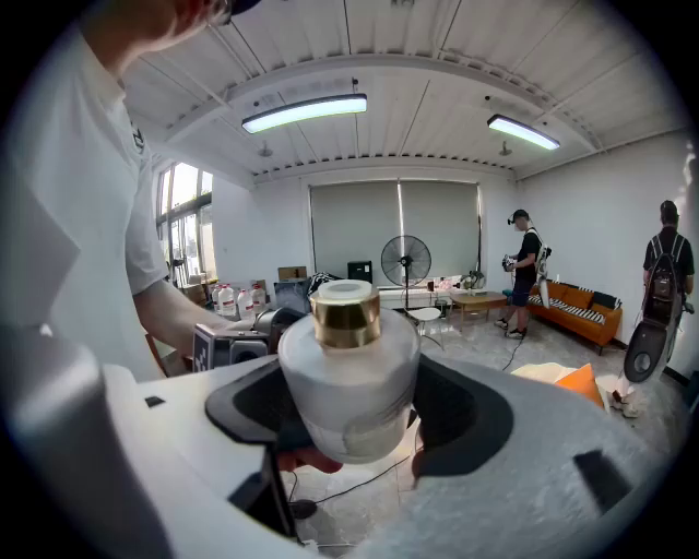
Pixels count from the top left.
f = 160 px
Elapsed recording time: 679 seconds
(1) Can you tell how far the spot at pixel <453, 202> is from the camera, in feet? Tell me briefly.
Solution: Its depth is about 9.4 feet.
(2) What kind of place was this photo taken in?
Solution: It was taken indoors, in a bright room with white walls and a white ribbed ceiling.
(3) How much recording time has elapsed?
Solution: The elapsed recording time is 679 seconds.
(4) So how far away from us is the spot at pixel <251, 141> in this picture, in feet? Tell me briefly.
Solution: About 5.6 feet from the camera.
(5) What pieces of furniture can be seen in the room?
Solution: An orange sofa, a low wooden table and a white stool.
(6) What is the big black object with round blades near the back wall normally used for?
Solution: It is a fan, used for moving air to cool people or a room.
